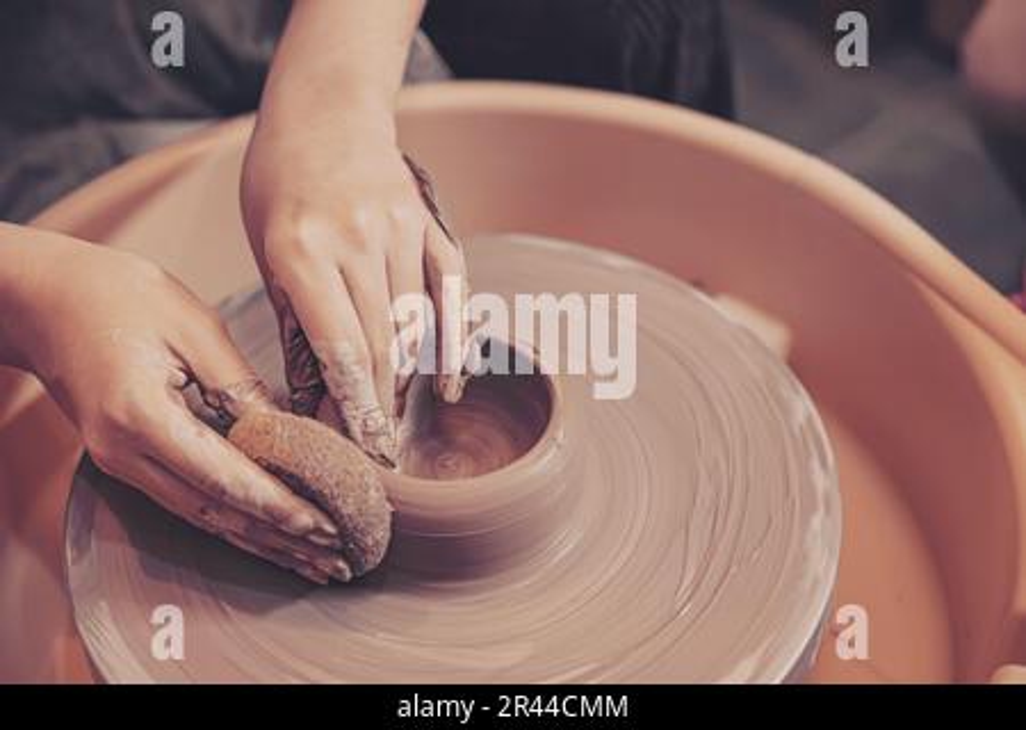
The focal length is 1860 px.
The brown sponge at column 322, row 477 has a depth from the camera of 702 millimeters.
